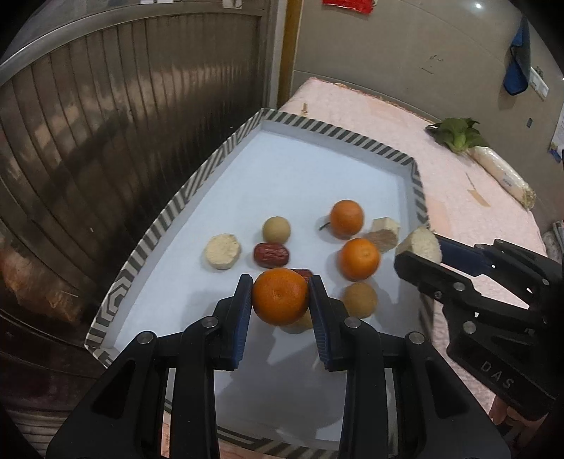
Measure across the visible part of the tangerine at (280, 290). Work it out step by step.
True span ~ 3.2 cm
Opposite edges: (279, 326), (281, 268)
Apparent span = sqrt((281 - 279)**2 + (326 - 268)**2) = 58 px
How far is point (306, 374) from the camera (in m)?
0.13
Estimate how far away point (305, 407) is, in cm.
11.3
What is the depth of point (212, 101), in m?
0.36
